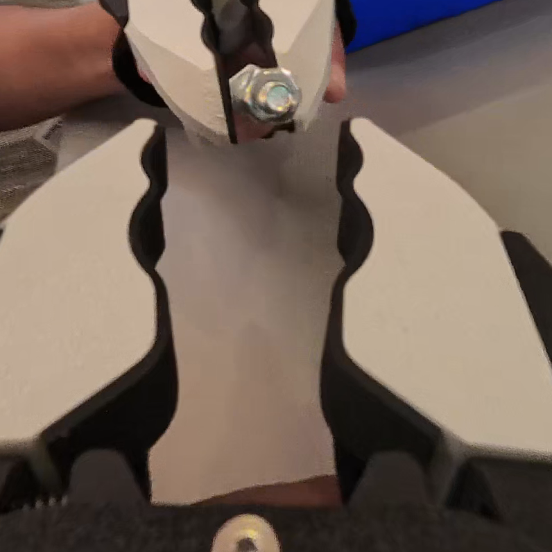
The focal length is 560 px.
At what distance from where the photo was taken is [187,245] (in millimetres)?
309

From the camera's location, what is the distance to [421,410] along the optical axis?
7.0 centimetres

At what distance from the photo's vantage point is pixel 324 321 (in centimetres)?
27.1

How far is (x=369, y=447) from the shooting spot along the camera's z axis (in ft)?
0.261

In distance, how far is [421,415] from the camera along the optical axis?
70mm

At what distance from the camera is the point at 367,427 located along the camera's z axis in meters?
0.077

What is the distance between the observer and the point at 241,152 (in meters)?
0.340

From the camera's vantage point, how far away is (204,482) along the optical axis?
244 mm

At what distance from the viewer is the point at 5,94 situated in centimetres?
39.6
